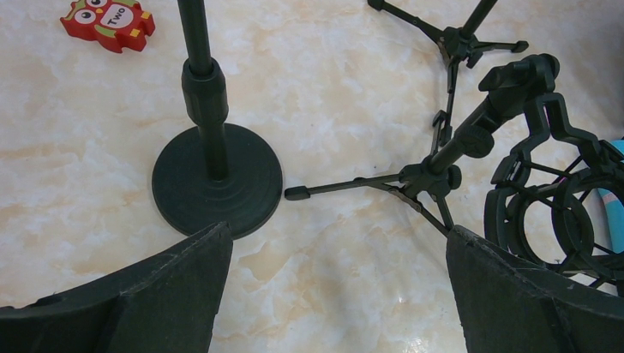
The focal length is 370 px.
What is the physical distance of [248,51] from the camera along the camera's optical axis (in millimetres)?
403

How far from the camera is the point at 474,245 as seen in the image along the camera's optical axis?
0.116m

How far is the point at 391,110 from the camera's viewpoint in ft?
1.317

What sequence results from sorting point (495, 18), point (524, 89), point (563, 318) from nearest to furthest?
1. point (563, 318)
2. point (524, 89)
3. point (495, 18)

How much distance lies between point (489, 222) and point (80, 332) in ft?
0.534

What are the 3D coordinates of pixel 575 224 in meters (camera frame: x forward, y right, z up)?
(0.166, 0.125, -0.022)

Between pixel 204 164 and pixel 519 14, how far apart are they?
18.84 inches

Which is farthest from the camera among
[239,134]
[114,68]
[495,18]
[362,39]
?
[495,18]

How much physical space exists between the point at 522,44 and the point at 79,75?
0.505m

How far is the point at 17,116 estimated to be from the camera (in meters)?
0.335

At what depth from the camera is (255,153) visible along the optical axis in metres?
0.338

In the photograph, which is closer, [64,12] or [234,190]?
[234,190]

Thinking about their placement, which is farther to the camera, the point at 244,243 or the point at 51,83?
the point at 51,83

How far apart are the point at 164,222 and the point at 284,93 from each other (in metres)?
0.172

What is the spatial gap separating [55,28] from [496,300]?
44.8cm

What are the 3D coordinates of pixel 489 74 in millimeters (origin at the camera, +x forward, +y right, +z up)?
(194, 95, 55)

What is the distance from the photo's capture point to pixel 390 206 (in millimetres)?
353

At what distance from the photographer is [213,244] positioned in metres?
0.130

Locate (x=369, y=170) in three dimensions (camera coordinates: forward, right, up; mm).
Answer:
(366, 57, 5)

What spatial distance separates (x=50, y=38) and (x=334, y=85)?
280mm

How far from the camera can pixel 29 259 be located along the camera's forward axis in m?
0.290

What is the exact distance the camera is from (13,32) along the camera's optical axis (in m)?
0.369

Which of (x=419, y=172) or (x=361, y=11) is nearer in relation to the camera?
(x=419, y=172)
